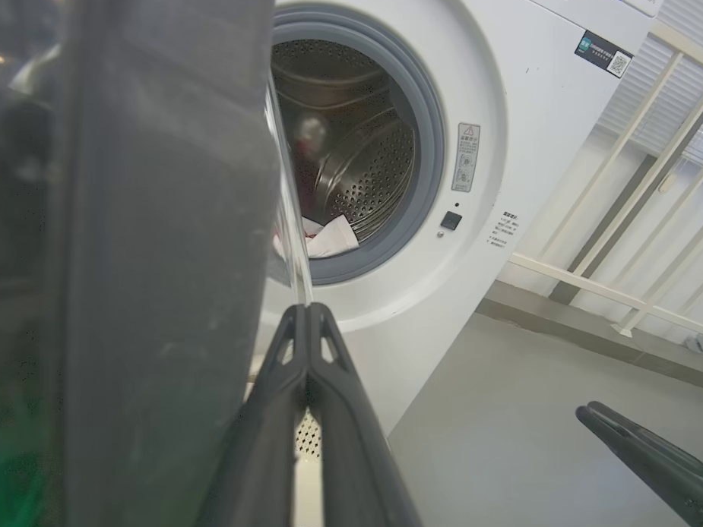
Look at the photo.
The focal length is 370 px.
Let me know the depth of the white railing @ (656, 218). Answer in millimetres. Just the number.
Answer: 1530
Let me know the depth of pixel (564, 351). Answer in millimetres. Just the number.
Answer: 1487
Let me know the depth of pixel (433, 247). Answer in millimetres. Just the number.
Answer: 534
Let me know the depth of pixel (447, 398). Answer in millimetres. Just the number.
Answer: 962
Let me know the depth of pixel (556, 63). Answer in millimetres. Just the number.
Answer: 430
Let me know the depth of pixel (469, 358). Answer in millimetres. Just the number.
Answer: 1184
